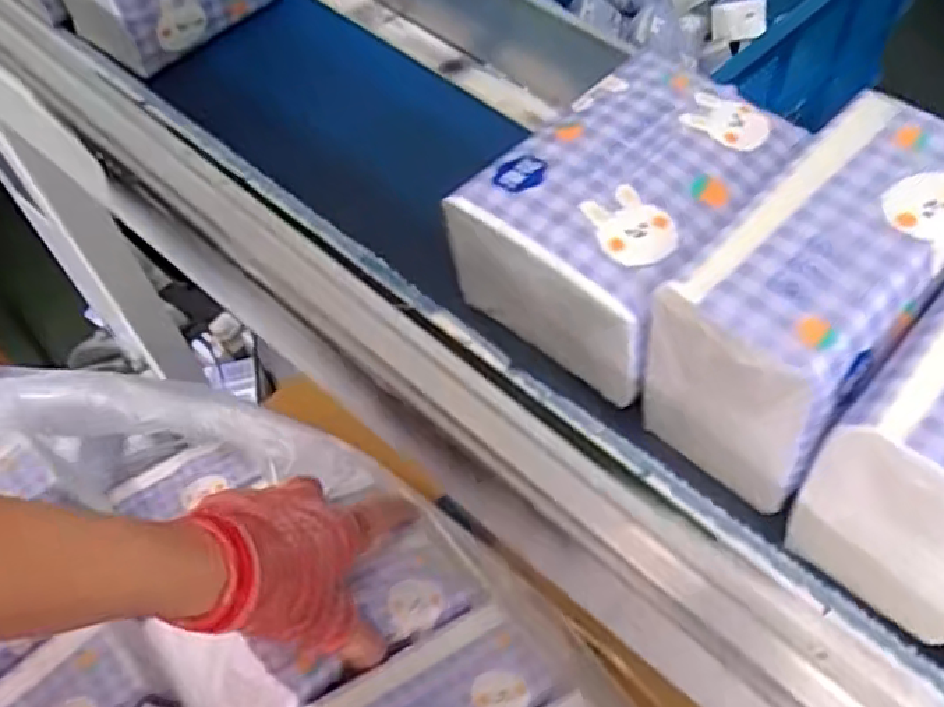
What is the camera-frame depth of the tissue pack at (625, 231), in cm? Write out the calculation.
Edge pixels: (692, 69), (517, 334)
Real span across the view ≈ 12.5 cm
Span in the image = √((692 − 517)² + (334 − 69)²) = 318 px
Focal length ≈ 850 px
Depth = focal length × real span ÷ span in the image = 850 × 12.5 ÷ 318 = 33.4 cm
